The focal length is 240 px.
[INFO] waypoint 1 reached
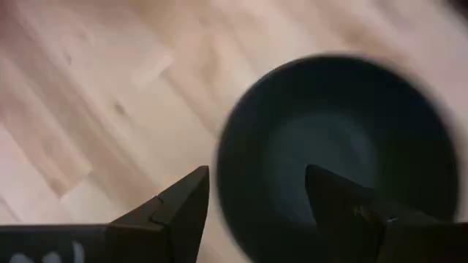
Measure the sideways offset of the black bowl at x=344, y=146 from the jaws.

8.7 cm to the right

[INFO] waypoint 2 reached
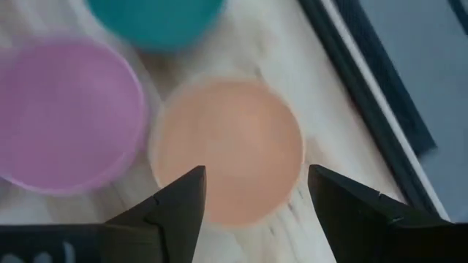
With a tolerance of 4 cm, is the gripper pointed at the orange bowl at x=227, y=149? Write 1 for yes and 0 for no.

0

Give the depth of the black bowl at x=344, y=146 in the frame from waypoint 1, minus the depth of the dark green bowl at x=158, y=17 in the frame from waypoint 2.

-9.5 cm

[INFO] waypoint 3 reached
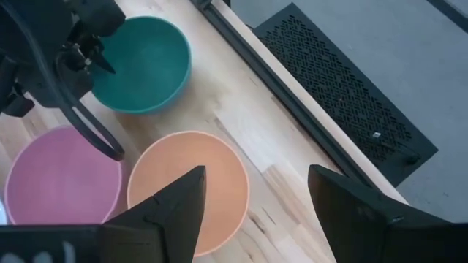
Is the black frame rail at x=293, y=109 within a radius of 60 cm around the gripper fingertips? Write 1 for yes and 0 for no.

1

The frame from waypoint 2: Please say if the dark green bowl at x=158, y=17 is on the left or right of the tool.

left

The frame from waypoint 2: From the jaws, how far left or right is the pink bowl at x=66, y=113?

21.1 cm to the left

